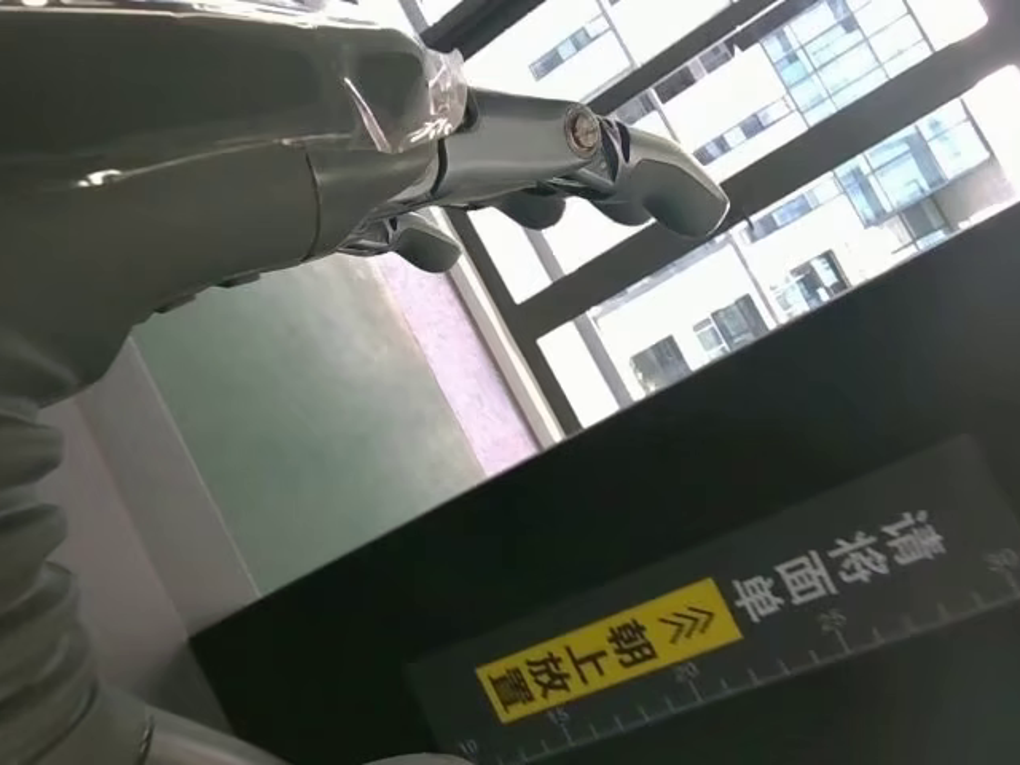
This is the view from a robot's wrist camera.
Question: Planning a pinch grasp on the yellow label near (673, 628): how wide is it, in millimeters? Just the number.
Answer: 23

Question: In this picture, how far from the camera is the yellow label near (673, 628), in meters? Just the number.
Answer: 0.23

